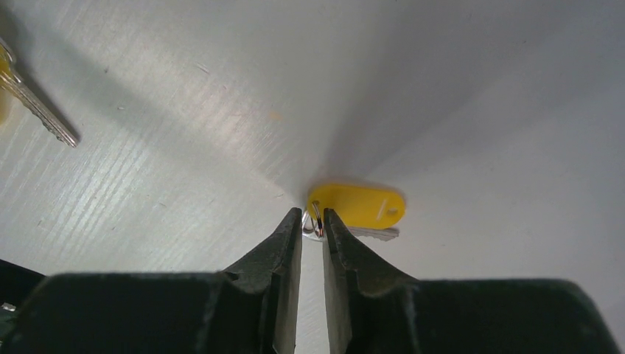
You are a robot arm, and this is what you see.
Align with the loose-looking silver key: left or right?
left
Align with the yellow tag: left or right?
right
